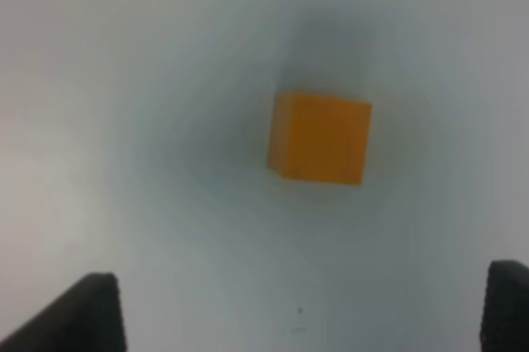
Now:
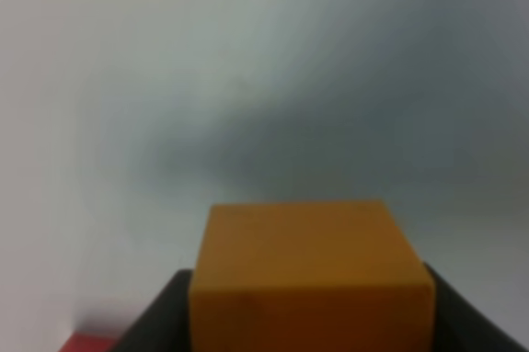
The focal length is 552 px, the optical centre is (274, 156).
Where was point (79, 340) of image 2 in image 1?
on the gripper
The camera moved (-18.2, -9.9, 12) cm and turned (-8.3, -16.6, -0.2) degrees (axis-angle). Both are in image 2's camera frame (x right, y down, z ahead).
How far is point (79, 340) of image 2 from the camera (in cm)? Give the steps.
Same point in image 1: it moves with the camera, so can't triangulate
Depth by eye ~ 10.5 cm
